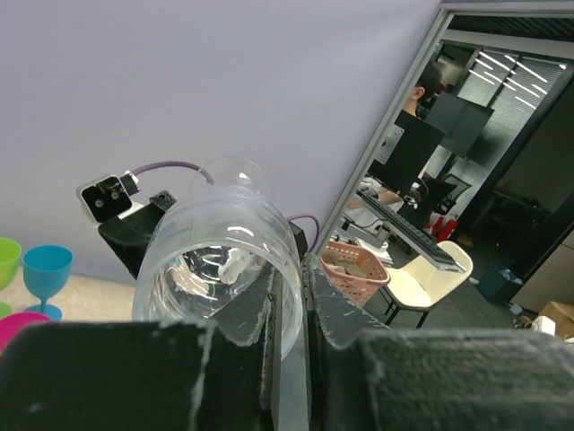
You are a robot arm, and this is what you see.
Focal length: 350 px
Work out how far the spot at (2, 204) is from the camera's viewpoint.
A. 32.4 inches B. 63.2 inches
A
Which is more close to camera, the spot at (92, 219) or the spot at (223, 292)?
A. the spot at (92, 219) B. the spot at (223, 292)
B
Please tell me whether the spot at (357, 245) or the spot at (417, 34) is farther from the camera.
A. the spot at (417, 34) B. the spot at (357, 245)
B
